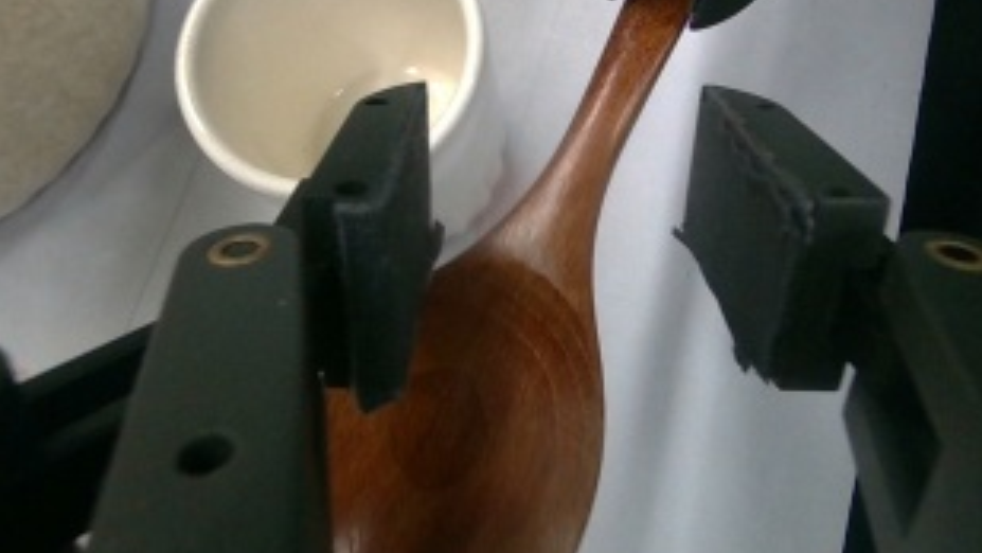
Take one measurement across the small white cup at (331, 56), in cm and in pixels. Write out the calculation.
Physical size ~ 6.4 cm
Edges: (186, 23), (486, 93)
Apparent size = sqrt((486 - 186)**2 + (93 - 23)**2) = 308 px
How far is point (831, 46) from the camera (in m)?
0.206
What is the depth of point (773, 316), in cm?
8.7
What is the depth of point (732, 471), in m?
0.177
